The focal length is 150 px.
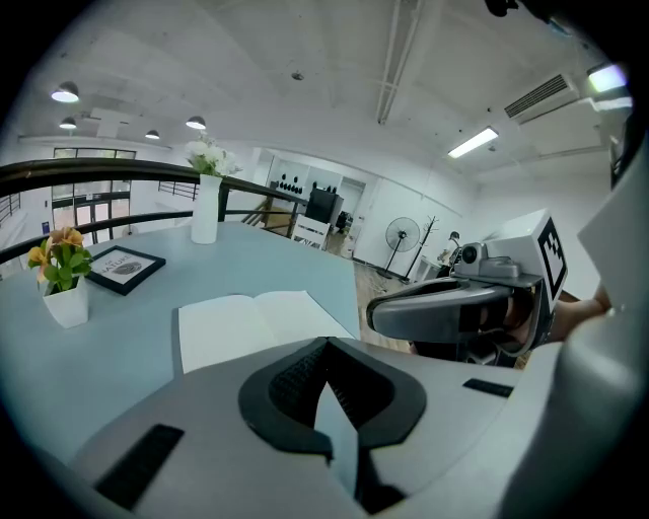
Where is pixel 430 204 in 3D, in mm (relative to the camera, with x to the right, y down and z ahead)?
(2494, -1326, 3021)

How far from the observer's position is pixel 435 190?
9.538 feet

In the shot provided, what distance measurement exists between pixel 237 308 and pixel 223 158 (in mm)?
449

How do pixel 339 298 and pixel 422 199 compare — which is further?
pixel 422 199

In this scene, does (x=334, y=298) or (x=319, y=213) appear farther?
(x=319, y=213)

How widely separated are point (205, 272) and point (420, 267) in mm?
3995

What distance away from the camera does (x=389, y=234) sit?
3.289m

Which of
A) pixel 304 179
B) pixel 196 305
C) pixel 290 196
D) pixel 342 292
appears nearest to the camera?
pixel 196 305

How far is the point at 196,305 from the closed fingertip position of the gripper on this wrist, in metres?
0.269

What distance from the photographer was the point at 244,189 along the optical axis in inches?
38.92

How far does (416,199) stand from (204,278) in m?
3.951

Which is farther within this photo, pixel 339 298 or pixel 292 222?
pixel 292 222

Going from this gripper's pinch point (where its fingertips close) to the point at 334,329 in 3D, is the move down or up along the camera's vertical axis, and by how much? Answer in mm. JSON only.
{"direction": "down", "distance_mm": 96}

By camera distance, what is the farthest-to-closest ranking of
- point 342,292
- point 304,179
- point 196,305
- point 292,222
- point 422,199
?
point 304,179, point 422,199, point 292,222, point 342,292, point 196,305

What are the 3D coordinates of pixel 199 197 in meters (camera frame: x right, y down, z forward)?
(-0.419, -0.217, 0.412)

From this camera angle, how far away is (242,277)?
38.0cm

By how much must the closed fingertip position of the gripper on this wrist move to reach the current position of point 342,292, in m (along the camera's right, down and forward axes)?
(0.053, 0.048, 0.375)

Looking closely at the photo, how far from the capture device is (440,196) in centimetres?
291.7

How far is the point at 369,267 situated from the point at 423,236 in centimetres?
149.9

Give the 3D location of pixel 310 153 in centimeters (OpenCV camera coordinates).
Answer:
(-29.9, -257.2, 320.8)

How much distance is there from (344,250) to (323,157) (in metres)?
2.356

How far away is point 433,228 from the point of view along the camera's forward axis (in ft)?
10.276

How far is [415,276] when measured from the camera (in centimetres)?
341.6

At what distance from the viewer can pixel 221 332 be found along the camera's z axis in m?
0.202

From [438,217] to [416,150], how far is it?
165.5cm

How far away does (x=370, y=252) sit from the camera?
11.857 ft

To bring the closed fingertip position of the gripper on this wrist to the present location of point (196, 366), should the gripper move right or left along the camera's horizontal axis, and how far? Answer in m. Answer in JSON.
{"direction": "left", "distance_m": 0.172}
